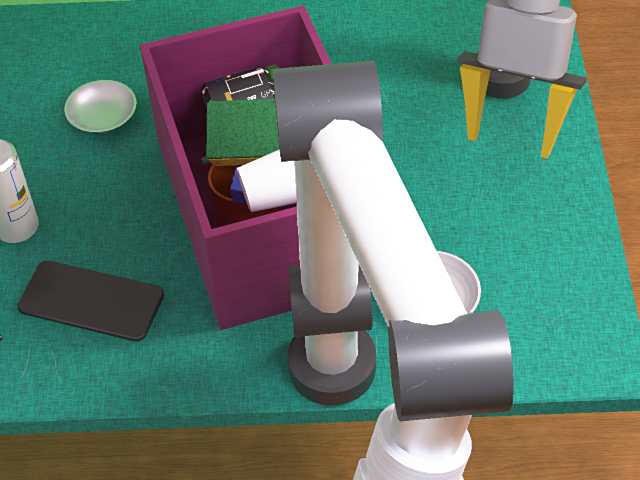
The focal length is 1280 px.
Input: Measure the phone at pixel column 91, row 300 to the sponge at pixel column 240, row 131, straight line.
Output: 0.26 meters
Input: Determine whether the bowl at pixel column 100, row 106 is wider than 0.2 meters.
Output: no
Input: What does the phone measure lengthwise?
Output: 0.16 meters
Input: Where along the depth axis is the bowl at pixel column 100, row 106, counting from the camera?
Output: 1.65 meters
